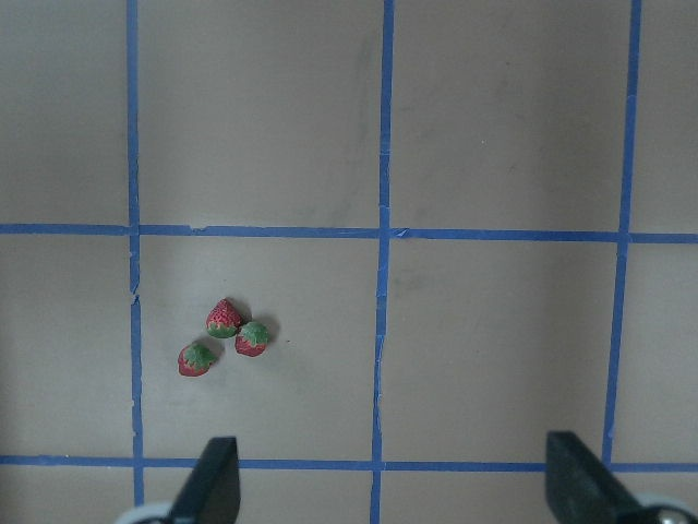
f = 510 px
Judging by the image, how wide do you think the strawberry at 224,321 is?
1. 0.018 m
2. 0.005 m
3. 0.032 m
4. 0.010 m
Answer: 3.
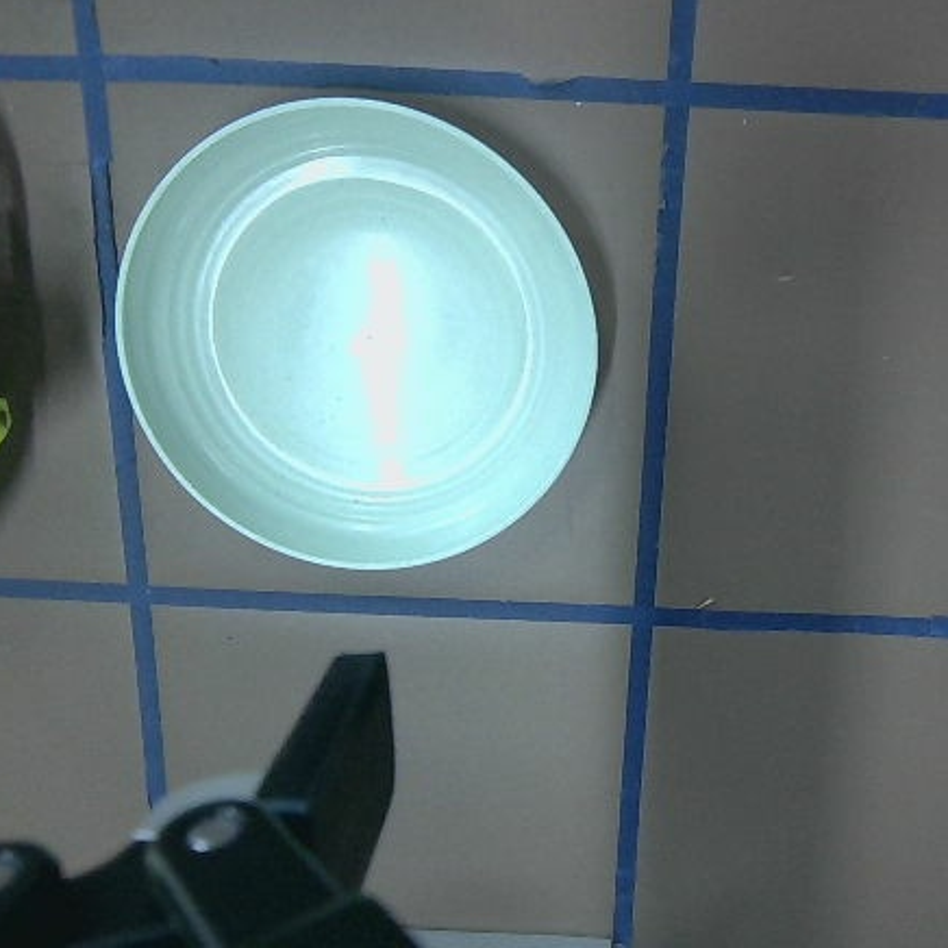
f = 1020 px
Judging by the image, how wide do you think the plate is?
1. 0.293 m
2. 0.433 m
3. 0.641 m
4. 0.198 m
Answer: 4.
